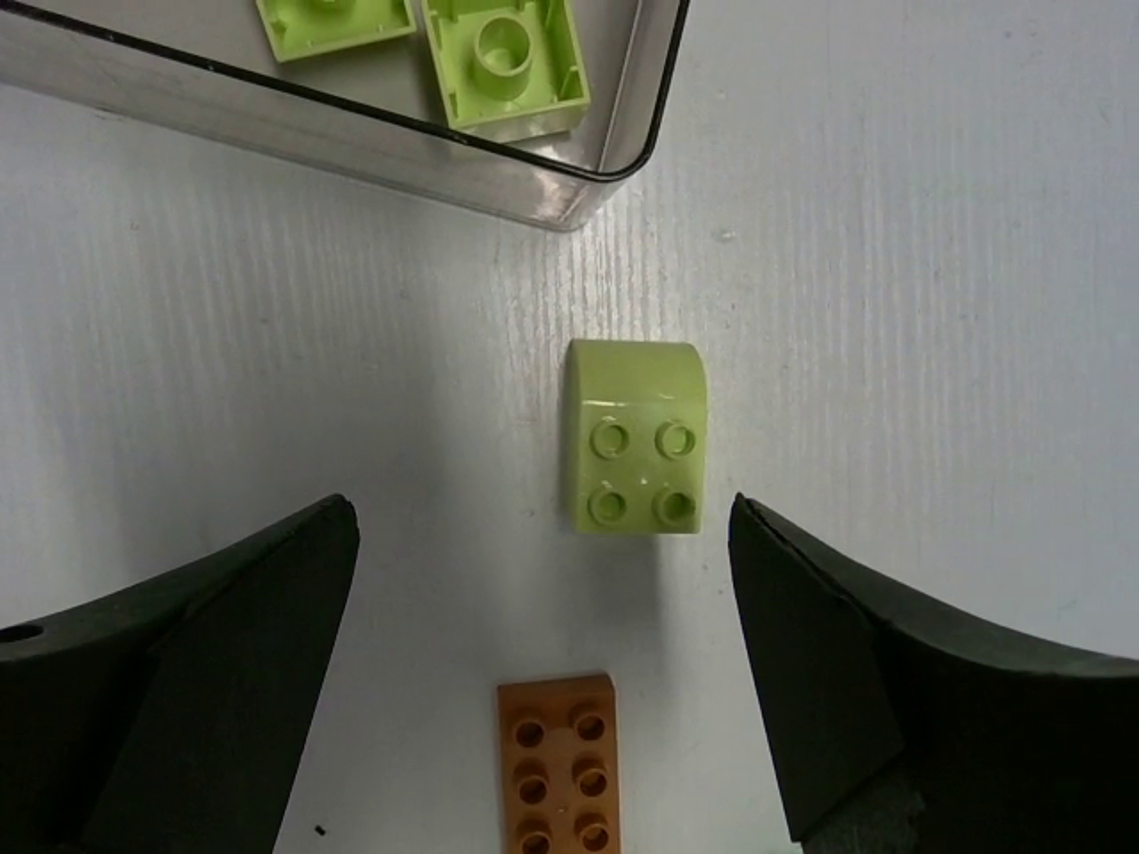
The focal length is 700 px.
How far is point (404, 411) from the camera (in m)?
0.179
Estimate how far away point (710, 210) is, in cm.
18.4
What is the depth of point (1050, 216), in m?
0.196
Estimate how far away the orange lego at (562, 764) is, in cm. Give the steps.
True span: about 3.1 cm
Edges: (503, 767), (617, 762)
Span in the image = sqrt((617 - 503)^2 + (767 - 762)^2) = 114 px
Distance = focal length * true span / span in the image = 700 * 3.1 / 114 = 19.0 cm
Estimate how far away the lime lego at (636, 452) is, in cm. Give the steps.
True span: about 4.8 cm
Edges: (636, 342), (636, 532)
Span in the image = 532 - 342 = 190 px
Distance = focal length * true span / span in the image = 700 * 4.8 / 190 = 17.7 cm
